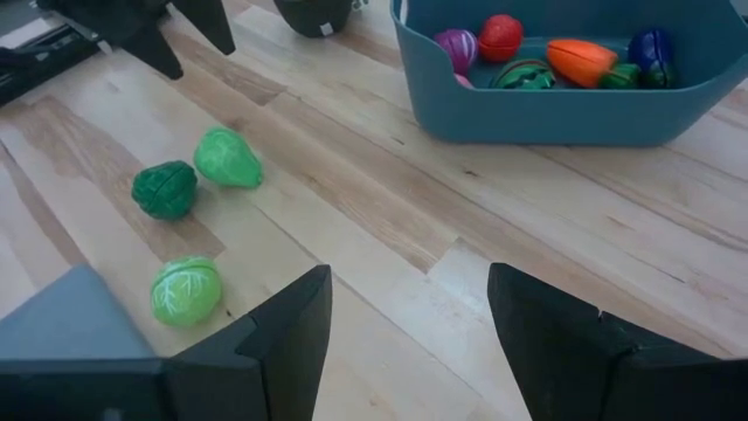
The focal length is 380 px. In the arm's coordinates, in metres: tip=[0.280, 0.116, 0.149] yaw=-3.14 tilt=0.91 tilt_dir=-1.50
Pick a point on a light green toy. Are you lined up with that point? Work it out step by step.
Light green toy: pixel (185, 291)
Spot straight below the gripper: (413, 371)
Offset right in the image ~ -0.156 m
Offset up in the image ~ 0.047 m
Image right, in the arm's axes = (cos(yaw), sin(yaw)) = (cos(-3.14), sin(-3.14)) = (-1.000, -0.002)
Image up, in the arm's axes = (-sin(yaw), cos(yaw)) = (0.002, -1.000)
Move = offset right * image right + offset up * image up = -0.156 * (-1.000, -0.002) + 0.047 * (0.002, -1.000) = (0.156, -0.047) m
Target = tip + move = (0.280, 0.116) + (0.156, -0.047) = (0.436, 0.069) m
Distance to move = sqrt(0.156**2 + (-0.047)**2) = 0.163 m
Lined up (within 0.02 m)? 0.163 >= 0.02, so no
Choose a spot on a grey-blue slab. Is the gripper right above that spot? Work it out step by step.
Grey-blue slab: pixel (71, 323)
Spot straight below the gripper: (413, 371)
Offset right in the image ~ -0.258 m
Offset up in the image ~ 0.033 m
Image right, in the arm's axes = (cos(yaw), sin(yaw)) = (cos(-3.14), sin(-3.14)) = (-1.000, -0.002)
Image up, in the arm's axes = (-sin(yaw), cos(yaw)) = (0.002, -1.000)
Move = offset right * image right + offset up * image up = -0.258 * (-1.000, -0.002) + 0.033 * (0.002, -1.000) = (0.258, -0.032) m
Target = tip + move = (0.280, 0.116) + (0.258, -0.032) = (0.538, 0.084) m
Distance to move = sqrt(0.258**2 + (-0.032)**2) = 0.260 m
Lined up (within 0.02 m)? 0.260 >= 0.02, so no
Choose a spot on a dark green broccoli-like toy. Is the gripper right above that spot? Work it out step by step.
Dark green broccoli-like toy: pixel (165, 185)
Spot straight below the gripper: (413, 371)
Offset right in the image ~ -0.204 m
Offset up in the image ~ 0.144 m
Image right, in the arm's axes = (cos(yaw), sin(yaw)) = (cos(-3.14), sin(-3.14)) = (-1.000, -0.002)
Image up, in the arm's axes = (-sin(yaw), cos(yaw)) = (0.002, -1.000)
Move = offset right * image right + offset up * image up = -0.204 * (-1.000, -0.002) + 0.144 * (0.002, -1.000) = (0.204, -0.144) m
Target = tip + move = (0.280, 0.116) + (0.204, -0.144) = (0.484, -0.028) m
Distance to move = sqrt(0.204**2 + (-0.144)**2) = 0.250 m
Lined up (within 0.02 m)? 0.250 >= 0.02, so no
